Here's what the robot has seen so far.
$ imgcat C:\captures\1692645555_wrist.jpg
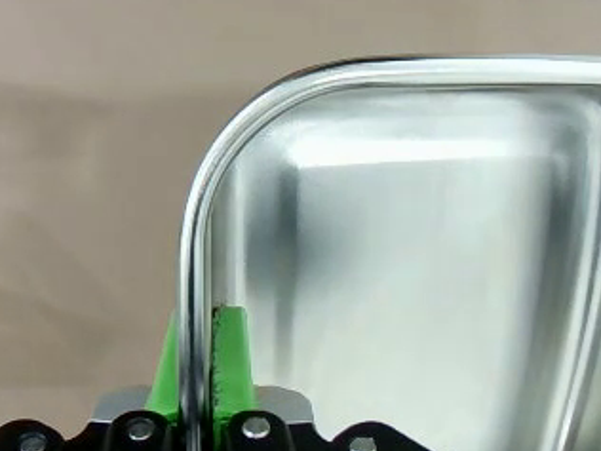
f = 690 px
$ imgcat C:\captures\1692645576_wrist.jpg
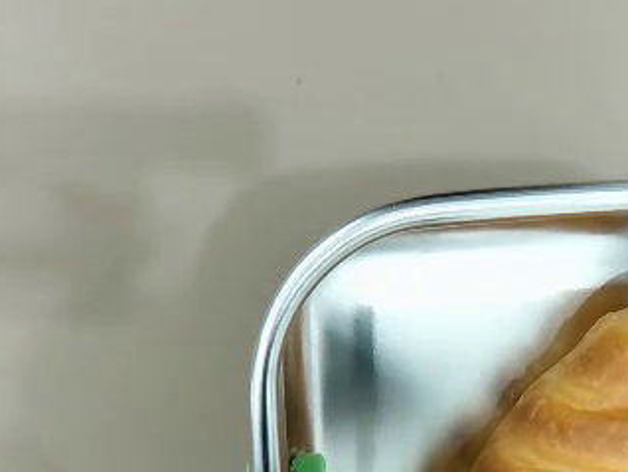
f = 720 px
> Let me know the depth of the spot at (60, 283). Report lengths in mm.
Approximately 180 mm
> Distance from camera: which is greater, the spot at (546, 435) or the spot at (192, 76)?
The spot at (192, 76)
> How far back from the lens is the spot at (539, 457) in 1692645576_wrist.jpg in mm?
Approximately 145 mm
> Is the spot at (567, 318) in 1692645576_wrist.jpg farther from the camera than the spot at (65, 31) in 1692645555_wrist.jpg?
No
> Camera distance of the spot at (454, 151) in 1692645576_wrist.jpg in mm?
Approximately 187 mm
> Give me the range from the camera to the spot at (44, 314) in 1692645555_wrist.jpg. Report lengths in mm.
Approximately 363 mm
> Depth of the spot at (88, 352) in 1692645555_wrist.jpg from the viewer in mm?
Approximately 370 mm
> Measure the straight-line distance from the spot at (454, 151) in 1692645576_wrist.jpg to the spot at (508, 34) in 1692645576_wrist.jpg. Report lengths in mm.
Approximately 36 mm
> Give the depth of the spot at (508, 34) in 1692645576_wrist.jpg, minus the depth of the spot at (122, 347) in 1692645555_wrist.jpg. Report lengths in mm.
-187 mm
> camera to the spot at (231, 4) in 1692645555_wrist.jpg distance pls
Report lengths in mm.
Approximately 360 mm
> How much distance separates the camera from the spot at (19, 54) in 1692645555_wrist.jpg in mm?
Approximately 344 mm
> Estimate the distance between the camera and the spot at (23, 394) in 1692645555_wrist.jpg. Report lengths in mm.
Approximately 367 mm
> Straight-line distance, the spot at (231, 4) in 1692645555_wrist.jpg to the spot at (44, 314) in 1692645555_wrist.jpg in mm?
Approximately 201 mm
